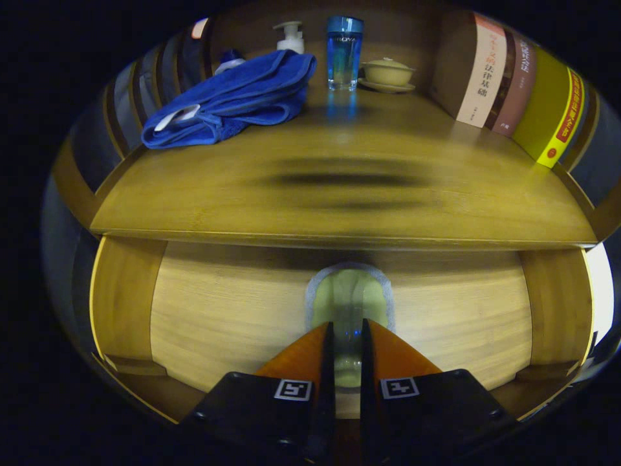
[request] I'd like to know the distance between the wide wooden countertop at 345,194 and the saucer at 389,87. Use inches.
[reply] 10.2 inches
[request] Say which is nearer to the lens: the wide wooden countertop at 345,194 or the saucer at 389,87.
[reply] the wide wooden countertop
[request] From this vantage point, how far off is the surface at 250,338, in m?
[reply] 0.180 meters
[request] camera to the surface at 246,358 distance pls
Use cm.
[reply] 16.9 centimeters
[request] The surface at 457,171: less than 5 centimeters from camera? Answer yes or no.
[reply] no
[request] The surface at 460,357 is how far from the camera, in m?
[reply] 0.136 meters
